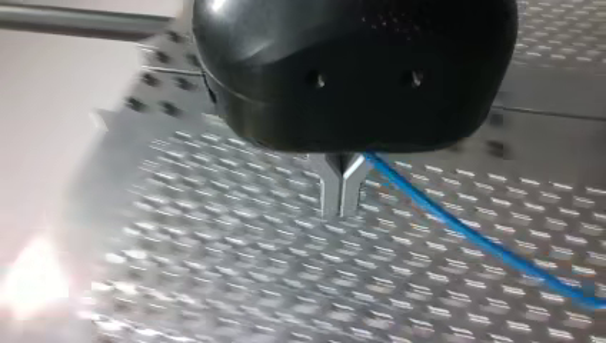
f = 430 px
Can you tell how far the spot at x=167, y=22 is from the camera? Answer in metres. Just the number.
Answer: 0.461
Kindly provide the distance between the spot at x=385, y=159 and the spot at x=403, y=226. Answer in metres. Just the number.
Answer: 0.055
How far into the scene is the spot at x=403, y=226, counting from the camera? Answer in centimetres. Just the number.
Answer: 26.8
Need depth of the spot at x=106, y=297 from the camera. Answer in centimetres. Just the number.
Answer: 24.9
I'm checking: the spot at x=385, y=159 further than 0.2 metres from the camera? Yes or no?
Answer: Yes
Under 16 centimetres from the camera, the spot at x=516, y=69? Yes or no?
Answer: No
